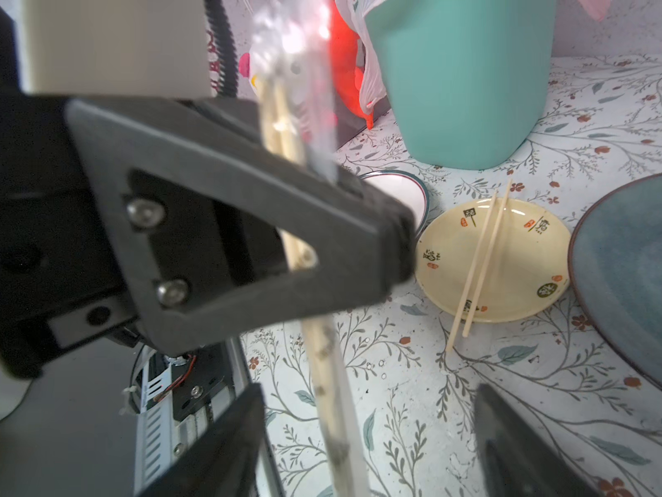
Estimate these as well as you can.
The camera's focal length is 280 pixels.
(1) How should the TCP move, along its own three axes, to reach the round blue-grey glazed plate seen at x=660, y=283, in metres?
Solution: The gripper should go 0.229 metres to the right, 0.036 metres down and 0.122 metres forward.
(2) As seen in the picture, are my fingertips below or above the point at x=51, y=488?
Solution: In the picture, the fingertips are above the point at x=51, y=488.
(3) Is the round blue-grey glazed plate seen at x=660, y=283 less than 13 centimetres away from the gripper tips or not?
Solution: No.
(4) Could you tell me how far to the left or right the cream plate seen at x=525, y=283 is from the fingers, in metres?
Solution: My estimate is 0.148 metres to the right.
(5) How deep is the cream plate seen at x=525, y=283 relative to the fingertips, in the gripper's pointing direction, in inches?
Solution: 6.3 inches.
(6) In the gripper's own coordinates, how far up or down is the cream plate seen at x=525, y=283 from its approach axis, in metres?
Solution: For the arm to point straight at the cream plate seen at x=525, y=283, its up/down shift in gripper coordinates is 0.063 metres down.
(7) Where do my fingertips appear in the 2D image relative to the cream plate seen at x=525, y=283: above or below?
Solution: In the 2D image, the fingertips are below the cream plate seen at x=525, y=283.
